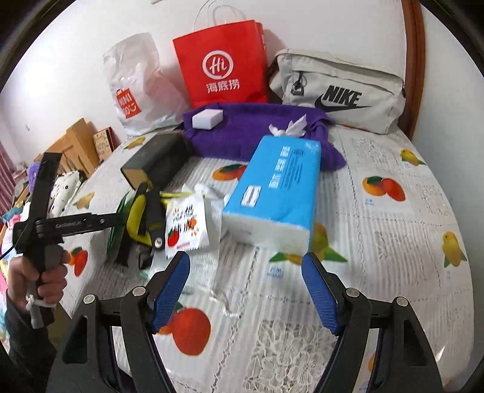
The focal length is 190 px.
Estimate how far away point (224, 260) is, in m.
0.20
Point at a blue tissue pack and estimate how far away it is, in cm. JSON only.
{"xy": [269, 209], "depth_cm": 17.2}
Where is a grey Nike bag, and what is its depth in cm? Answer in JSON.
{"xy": [358, 96], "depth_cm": 31.5}
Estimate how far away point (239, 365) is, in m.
0.12
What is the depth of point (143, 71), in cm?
34.3
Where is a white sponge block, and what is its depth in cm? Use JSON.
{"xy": [205, 119], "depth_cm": 39.4}
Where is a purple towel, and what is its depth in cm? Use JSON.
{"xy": [236, 126], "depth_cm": 41.5}
